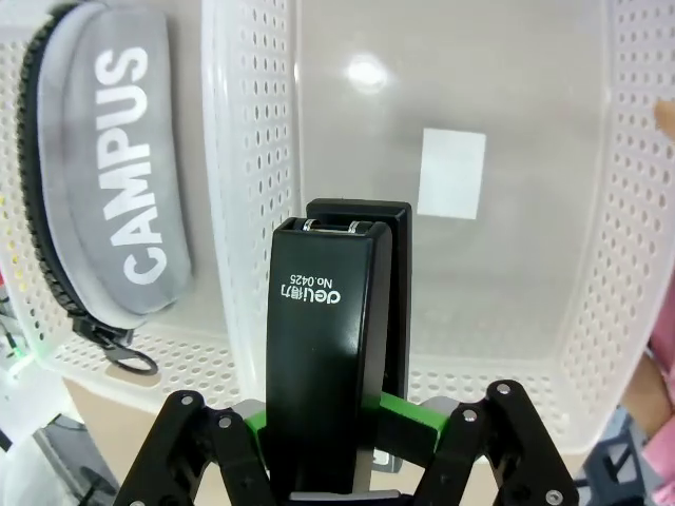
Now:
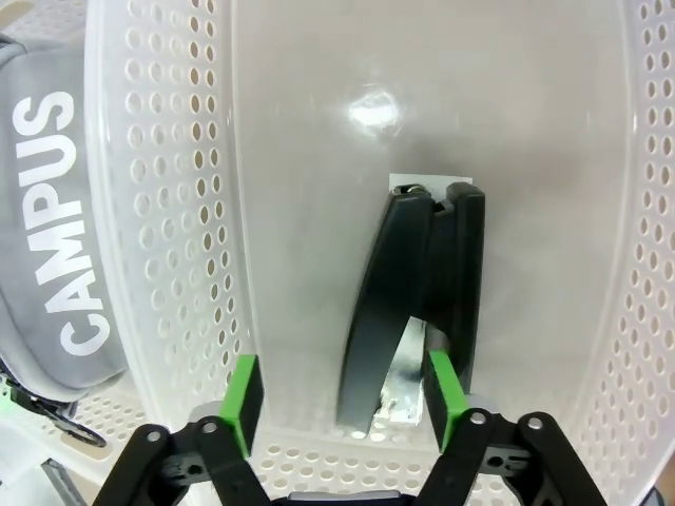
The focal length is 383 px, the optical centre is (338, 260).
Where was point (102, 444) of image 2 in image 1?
[155, 371]
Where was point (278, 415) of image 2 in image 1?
hidden
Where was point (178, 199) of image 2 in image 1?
[265, 141]
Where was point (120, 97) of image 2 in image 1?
[235, 55]
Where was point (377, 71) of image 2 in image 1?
[418, 51]
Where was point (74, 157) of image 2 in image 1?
[145, 106]
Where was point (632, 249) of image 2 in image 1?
[605, 195]
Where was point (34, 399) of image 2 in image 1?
[94, 329]
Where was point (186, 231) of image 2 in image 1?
[268, 167]
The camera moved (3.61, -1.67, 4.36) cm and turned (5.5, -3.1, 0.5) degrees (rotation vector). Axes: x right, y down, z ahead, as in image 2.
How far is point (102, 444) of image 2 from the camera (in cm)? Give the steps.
Same point in image 1: (155, 371)
Lens distortion: too large to triangulate
Depth by eye ≈ 19.3 cm
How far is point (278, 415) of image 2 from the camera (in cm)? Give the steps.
Same point in image 1: hidden, so can't triangulate
Depth by eye ≈ 21.3 cm
